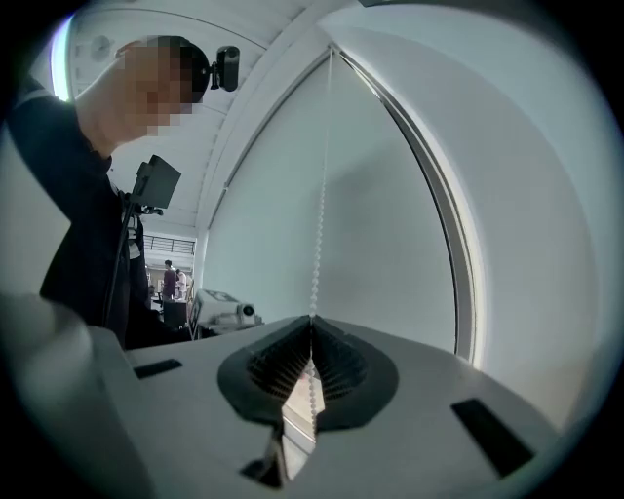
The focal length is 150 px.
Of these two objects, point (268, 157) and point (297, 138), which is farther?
point (268, 157)

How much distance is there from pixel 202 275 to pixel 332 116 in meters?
3.287

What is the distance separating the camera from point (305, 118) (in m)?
0.577

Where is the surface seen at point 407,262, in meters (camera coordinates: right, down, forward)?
(0.184, 0.030, 0.257)

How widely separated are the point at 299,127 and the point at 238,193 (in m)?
0.841

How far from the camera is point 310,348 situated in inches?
3.80

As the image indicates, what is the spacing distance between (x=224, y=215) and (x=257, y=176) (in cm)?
89.4

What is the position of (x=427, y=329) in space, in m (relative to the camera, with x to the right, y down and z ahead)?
(0.214, 0.154, 0.211)

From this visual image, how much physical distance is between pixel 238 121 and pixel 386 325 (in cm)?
164.9

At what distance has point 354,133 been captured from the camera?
1.215 ft

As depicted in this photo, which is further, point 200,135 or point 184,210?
point 184,210

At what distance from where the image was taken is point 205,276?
2.239 m

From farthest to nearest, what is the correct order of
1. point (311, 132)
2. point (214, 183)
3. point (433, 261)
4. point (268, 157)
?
1. point (214, 183)
2. point (268, 157)
3. point (311, 132)
4. point (433, 261)

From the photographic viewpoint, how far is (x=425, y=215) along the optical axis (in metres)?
0.239

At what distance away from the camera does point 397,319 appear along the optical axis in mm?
256

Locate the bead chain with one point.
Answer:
(319, 225)

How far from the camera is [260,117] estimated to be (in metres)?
0.894

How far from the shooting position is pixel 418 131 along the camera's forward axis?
0.771 feet
